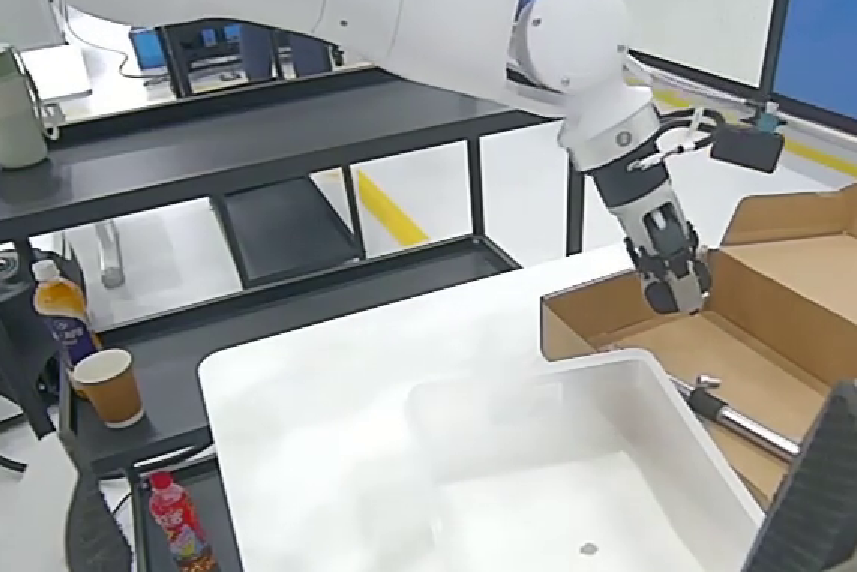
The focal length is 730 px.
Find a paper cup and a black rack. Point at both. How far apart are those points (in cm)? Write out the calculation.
Paper cup: at (107, 377), depth ≈ 107.6 cm
Black rack: at (246, 152), depth ≈ 95.5 cm
Difference in the image plane ≈ 38.9 cm
Depth difference = 107.6 − 95.5 = 12.1 cm
Total distance = √(difference in the image plane² + depth difference²) = √(38.9² + 12.1²) = 40.7 cm
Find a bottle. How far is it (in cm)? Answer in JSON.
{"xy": [173, 509], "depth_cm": 117.1}
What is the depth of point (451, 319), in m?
0.760
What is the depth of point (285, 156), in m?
0.926
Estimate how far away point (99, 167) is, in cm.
95.7
